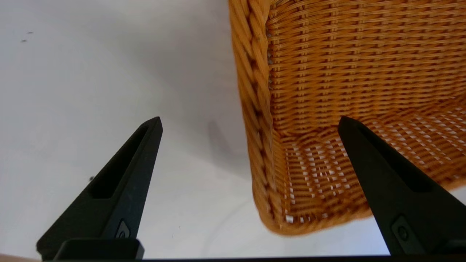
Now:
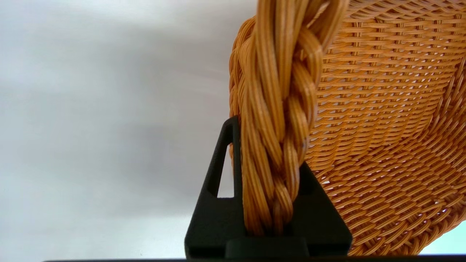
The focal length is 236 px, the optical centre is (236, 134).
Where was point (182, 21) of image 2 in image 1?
out of view
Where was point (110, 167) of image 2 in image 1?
[193, 102]
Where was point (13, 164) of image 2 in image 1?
[119, 62]
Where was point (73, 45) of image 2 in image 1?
out of view
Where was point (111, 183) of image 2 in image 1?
[186, 118]
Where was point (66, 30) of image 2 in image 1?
out of view
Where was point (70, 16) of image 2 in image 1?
out of view
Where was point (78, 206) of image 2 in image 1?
hidden
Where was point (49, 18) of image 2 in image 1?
out of view
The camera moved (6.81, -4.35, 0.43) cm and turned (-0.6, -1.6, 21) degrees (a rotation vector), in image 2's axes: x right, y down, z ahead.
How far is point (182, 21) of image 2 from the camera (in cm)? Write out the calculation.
Same point in image 1: out of view, so can't triangulate
Estimated depth ≈ 17.5 cm
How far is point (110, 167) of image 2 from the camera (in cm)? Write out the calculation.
Same point in image 1: (193, 102)
Lens distortion: small
Corrected for the turn = (193, 102) rotated by (0.6, 1.6, -21) degrees = (191, 116)
Parallax in x = 191 - 110 = 81 px
Pixels from centre = 191 - 236 = -45 px
Depth = (focal length × move right - pixels from centre × move ahead) / parallax = (236 × 6.81 - (-45) × 0.43) / 81 = (1607.16 - (-19.35)) / 81 = 1626.51 / 81 = 20.1 cm
